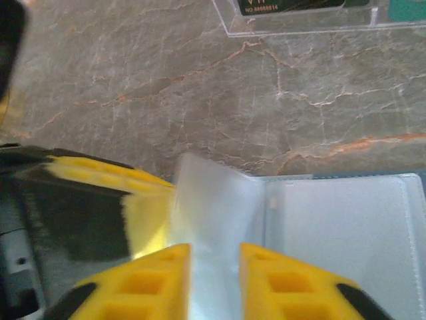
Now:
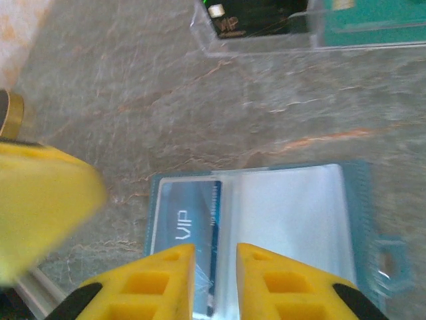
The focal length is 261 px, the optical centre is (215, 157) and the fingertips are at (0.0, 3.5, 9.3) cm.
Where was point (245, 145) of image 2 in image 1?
[281, 145]
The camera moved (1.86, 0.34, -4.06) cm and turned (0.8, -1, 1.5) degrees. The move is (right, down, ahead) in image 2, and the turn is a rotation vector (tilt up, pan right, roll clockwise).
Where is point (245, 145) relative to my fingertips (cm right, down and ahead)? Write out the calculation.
In image 1: (281, 145)
Lens distortion: small
Corrected for the turn = (281, 145) rotated by (-0.8, 1, -1.5) degrees = (286, 147)
Parallax in x = 286 - 245 = 41 px
Pixels from centre = 286 - 215 = 71 px
Depth = (focal length * move right - pixels from centre * move ahead) / parallax = (261 * 1.86 - 71 * (-4.06)) / 41 = (485.46 - (-288.26)) / 41 = 773.72 / 41 = 18.9 cm
Right of the camera = (x - centre x) * depth / focal length = (245 - 215) * 18.9 / 261 = 2.2 cm
Down from the camera = (y - centre y) * depth / focal length = (145 - 157) * 18.9 / 261 = -0.9 cm
Offset = (right, down, depth) - fingertips = (2.2, -0.9, 18.9) - (0.0, 3.5, 9.3) = (2.2, -4.4, 9.6) cm
If I closed now, would that point be between the fingertips? no
